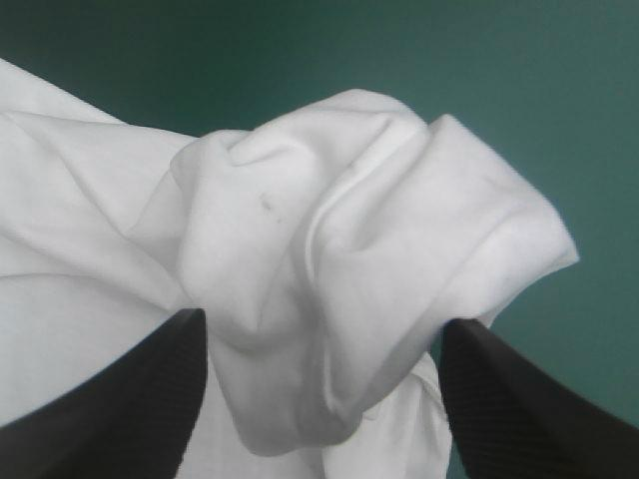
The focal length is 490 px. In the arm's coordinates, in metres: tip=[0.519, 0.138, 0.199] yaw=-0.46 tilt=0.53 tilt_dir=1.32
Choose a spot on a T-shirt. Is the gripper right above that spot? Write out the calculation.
T-shirt: pixel (348, 230)
Going straight down, the gripper lands at: (323, 346)
Error right in the image ≈ 0.006 m
Error up in the image ≈ 0.029 m
Image right, in the arm's axes = (cos(yaw), sin(yaw)) = (cos(-0.46), sin(-0.46)) = (0.896, -0.444)
Image up, in the arm's axes = (-sin(yaw), cos(yaw)) = (0.444, 0.896)
Move = error right × image right + error up × image up = 0.006 × (0.896, -0.444) + 0.029 × (0.444, 0.896) = (0.018, 0.023) m
New position = tip + move = (0.519, 0.138) + (0.018, 0.023) = (0.537, 0.161) m
Length of the move = √(0.018² + 0.023²) = 0.029 m
Lined up (within 0.02 m)? 0.029 ≥ 0.02, so no
